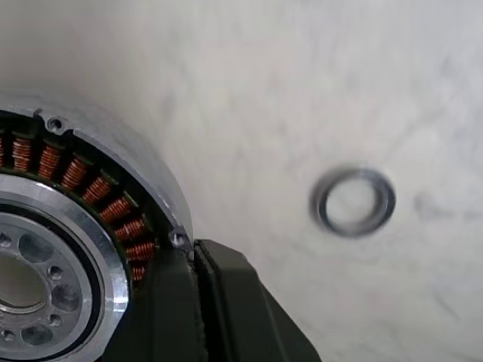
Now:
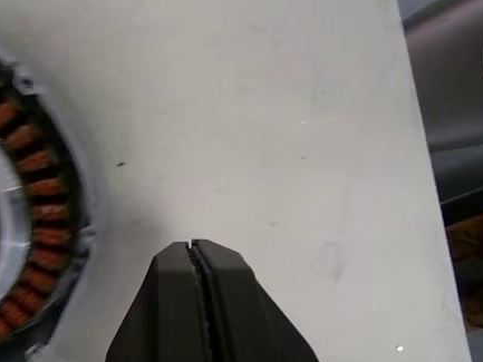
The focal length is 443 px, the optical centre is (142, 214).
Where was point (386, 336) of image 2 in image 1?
out of view
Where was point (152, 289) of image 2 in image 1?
on the gripper
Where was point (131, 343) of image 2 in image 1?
on the gripper
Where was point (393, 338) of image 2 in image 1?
out of view
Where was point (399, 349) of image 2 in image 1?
out of view
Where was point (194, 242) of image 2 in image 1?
on the gripper
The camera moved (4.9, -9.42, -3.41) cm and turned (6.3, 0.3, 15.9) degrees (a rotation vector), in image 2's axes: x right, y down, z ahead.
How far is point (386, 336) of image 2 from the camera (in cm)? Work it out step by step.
Match in image 1: out of view, so can't triangulate
Depth by eye ≈ 12.5 cm
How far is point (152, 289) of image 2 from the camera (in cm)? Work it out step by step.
Match in image 1: it moves with the camera, so can't triangulate
Depth by eye ≈ 7.4 cm
